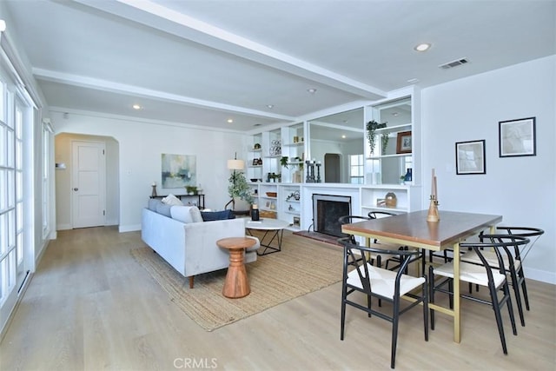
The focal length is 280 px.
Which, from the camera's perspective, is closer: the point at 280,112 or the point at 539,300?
the point at 539,300

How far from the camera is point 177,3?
207 cm

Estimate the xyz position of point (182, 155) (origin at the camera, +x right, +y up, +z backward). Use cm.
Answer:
(-235, 72, -675)

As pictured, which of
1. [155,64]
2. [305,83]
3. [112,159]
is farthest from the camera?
[112,159]

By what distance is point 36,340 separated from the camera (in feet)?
6.61

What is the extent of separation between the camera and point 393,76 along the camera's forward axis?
142 inches

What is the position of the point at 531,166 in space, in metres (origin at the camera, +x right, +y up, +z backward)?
(2.90, 0.22, -3.16)

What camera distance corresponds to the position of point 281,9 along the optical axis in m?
2.14

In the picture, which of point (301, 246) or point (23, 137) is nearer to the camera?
point (23, 137)

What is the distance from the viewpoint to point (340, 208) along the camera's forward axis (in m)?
5.34

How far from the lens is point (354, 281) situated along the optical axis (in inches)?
80.3

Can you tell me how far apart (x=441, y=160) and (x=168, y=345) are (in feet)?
13.0

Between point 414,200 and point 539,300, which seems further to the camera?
point 414,200

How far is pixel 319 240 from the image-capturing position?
5.07 meters

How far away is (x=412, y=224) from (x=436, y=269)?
1.33 ft

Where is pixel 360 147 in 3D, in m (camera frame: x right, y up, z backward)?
(1.97, 0.92, -6.63)

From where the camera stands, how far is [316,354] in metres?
1.87

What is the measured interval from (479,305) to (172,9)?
3657 mm

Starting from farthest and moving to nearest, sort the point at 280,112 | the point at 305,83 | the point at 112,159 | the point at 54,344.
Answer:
1. the point at 112,159
2. the point at 280,112
3. the point at 305,83
4. the point at 54,344

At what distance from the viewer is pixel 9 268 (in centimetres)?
248

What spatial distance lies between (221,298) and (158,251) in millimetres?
1368

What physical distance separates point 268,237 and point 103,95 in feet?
12.0

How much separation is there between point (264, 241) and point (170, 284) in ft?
7.32
